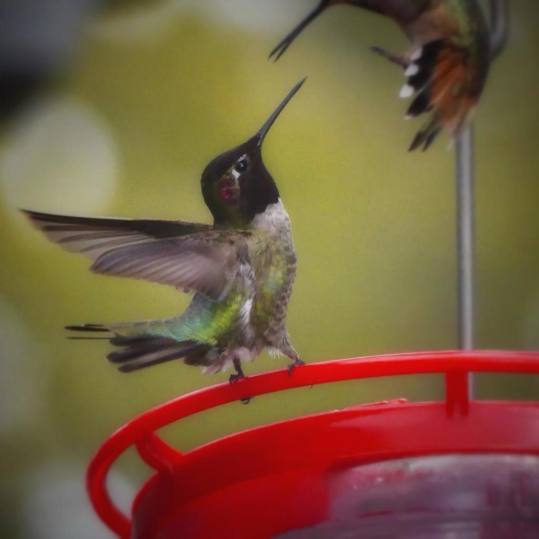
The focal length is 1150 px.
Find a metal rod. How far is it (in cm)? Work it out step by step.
Location: (465, 237)
Endpoints: (466, 128), (466, 348)
Size in pixels = 348 − 128 = 220 px
Physical size ≈ 5.4 cm
Depth = focal length × physical size / size in pixels = 1150 × 5.4 / 220 = 28.2 cm
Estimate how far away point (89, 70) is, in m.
0.312
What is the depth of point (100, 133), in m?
0.308
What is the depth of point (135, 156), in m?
0.306
